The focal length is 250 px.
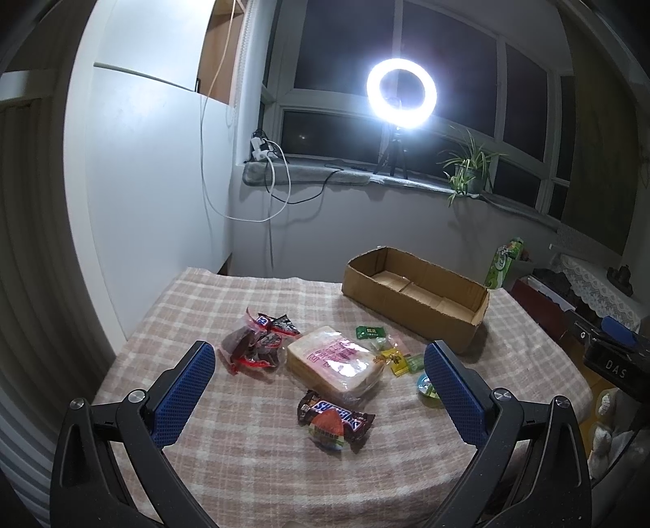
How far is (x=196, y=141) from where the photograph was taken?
0.456 meters

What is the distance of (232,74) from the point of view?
58.1 cm

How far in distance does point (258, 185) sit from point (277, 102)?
33.65 inches

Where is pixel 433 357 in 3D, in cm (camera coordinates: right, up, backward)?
(4.9, -3.8, -9.7)

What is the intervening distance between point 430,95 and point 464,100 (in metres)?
0.984

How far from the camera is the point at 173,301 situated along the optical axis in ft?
1.235

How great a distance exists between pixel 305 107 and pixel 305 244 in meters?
0.968

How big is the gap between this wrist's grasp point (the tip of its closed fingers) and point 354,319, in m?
0.289

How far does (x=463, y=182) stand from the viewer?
716 millimetres

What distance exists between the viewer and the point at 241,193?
2.606 ft

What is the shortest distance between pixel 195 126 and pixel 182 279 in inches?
13.17

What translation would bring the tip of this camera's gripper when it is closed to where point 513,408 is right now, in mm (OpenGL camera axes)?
(62, -10, 78)

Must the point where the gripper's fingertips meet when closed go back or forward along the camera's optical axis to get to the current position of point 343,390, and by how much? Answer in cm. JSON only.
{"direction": "forward", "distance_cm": 11.2}

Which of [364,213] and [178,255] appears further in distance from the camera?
[364,213]

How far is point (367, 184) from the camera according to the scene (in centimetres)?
79.1

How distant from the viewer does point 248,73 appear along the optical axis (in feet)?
2.119

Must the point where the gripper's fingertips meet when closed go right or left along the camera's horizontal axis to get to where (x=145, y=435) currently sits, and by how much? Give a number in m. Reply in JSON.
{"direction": "left", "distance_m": 0.047}

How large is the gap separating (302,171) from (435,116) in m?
1.182

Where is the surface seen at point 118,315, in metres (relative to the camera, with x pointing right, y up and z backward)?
(-0.293, -0.066, -0.271)

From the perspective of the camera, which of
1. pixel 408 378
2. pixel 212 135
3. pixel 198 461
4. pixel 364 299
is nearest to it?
pixel 198 461

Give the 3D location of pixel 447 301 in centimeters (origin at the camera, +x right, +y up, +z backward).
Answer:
(26.5, -6.5, -47.1)

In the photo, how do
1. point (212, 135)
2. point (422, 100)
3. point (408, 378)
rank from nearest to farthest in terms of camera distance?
point (408, 378) < point (212, 135) < point (422, 100)

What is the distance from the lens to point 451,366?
0.083 meters

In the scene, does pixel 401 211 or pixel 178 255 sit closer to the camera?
pixel 178 255

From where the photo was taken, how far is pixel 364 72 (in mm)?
1181

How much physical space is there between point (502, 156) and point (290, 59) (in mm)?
1643

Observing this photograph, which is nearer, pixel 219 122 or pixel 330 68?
pixel 219 122
